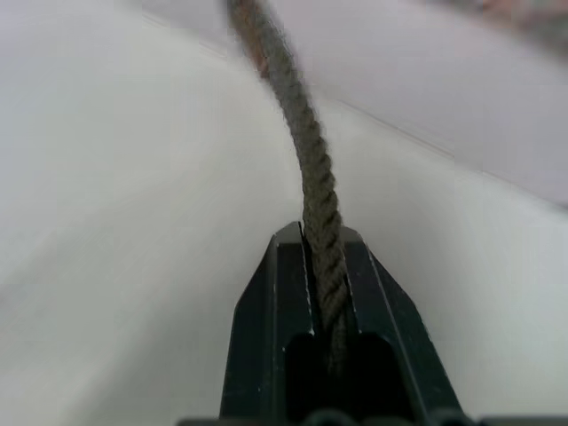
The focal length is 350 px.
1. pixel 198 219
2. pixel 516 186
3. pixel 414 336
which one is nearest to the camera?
pixel 414 336

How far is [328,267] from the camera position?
6.6 cm

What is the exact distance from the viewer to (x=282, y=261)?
0.070 metres

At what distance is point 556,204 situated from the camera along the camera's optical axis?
131 mm

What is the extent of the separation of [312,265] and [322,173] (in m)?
0.020

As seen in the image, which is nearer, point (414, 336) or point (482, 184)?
point (414, 336)

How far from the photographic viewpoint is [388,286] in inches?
2.61

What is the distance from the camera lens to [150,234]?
0.101 metres

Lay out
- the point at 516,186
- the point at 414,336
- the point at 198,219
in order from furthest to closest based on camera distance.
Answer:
the point at 516,186, the point at 198,219, the point at 414,336

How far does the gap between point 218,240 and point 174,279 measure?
0.016 meters

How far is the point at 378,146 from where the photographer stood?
13.4 centimetres

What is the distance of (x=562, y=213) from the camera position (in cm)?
12.8

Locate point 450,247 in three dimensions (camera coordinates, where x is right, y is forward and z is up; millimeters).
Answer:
(53, 110, -13)

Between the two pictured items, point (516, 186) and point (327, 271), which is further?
point (516, 186)

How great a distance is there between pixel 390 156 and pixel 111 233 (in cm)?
9.9

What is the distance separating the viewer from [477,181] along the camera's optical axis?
0.433ft

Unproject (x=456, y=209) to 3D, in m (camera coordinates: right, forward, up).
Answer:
(0.061, 0.121, -0.001)

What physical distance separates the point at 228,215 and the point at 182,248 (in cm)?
1.7

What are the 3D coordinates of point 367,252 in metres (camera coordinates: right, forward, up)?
(0.017, 0.072, -0.009)

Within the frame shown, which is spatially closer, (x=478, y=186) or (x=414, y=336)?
(x=414, y=336)

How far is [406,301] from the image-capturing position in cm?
6.4
